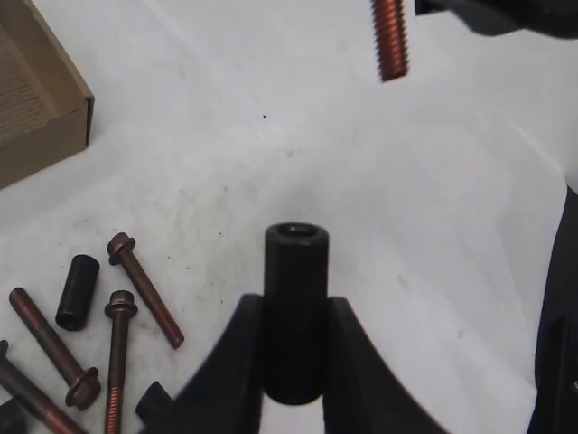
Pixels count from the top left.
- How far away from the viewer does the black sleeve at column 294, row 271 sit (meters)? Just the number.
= 0.103
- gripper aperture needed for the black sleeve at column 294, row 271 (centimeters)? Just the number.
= 1.5
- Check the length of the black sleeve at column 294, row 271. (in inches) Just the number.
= 1.7
